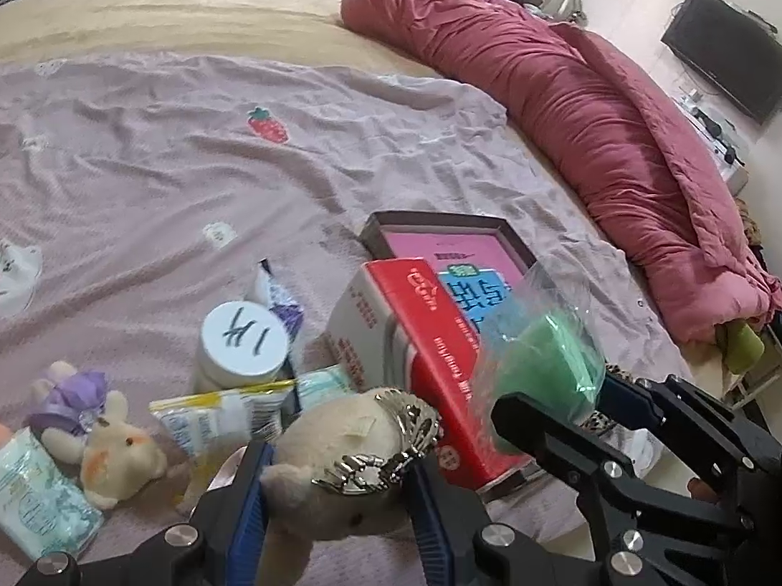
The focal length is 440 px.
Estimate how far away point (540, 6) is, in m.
2.513
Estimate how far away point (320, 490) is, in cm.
9.9
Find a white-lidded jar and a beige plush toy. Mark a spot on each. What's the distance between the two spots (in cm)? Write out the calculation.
White-lidded jar: pixel (245, 343), depth: about 23.3 cm
Beige plush toy: pixel (78, 418), depth: about 23.6 cm
Difference in the image plane: about 12.2 cm
Depth difference = 23.6 - 23.3 = 0.3 cm
Total distance = sqrt(difference in the image plane^2 + depth difference^2) = sqrt(12.2^2 + 0.3^2) = 12.2 cm
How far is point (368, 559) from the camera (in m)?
0.280
